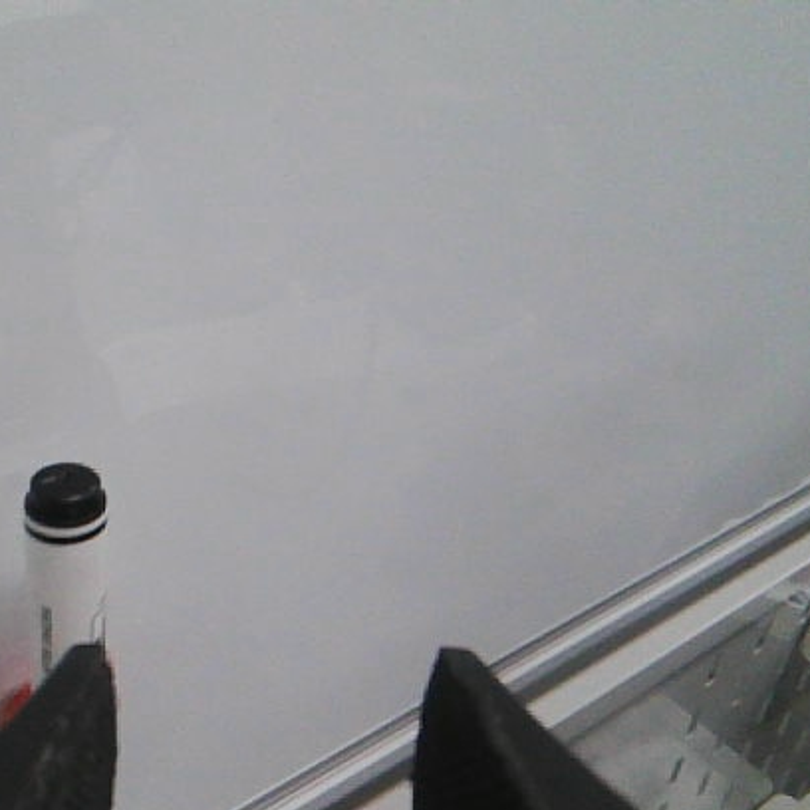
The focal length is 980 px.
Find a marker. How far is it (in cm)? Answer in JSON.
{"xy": [66, 576], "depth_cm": 18.4}
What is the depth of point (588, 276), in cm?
26.6
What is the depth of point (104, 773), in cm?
10.5
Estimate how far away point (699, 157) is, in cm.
27.0
